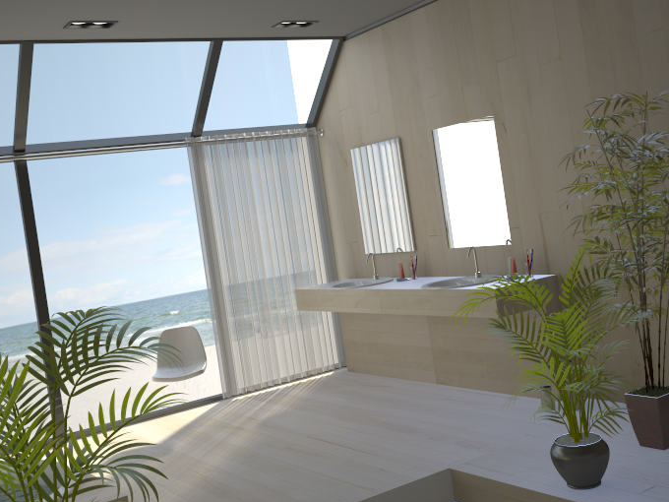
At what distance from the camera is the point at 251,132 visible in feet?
23.8

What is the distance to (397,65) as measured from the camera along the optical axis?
6.48 meters

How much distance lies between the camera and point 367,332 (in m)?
7.11

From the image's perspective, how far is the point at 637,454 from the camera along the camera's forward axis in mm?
4214

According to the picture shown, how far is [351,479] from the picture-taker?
450 cm

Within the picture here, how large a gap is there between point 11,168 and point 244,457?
1235 cm

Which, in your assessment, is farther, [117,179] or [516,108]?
[117,179]

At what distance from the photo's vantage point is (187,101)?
56.1 feet

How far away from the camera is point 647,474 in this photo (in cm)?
391

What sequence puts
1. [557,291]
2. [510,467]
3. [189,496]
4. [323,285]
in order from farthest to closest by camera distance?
[323,285] > [557,291] > [189,496] > [510,467]

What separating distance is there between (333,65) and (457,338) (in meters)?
2.53

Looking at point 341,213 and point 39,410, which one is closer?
point 39,410

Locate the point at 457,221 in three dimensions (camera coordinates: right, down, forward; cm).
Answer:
(88, -21, 618)

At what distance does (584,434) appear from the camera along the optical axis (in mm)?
3920

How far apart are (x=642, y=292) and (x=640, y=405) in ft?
1.85

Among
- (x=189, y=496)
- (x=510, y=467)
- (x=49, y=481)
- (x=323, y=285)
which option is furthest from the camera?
(x=323, y=285)

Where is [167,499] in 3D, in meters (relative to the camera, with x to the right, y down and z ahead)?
(-0.87, 1.30, 4.64)

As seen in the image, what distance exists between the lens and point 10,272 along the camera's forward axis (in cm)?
1599

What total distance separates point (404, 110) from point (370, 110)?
45 centimetres

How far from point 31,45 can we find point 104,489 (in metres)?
2.95

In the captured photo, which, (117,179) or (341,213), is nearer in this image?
(341,213)

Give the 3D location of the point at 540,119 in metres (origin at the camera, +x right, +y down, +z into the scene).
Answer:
(1.28, -0.82, 5.37)

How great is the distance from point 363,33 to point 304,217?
1.61 metres
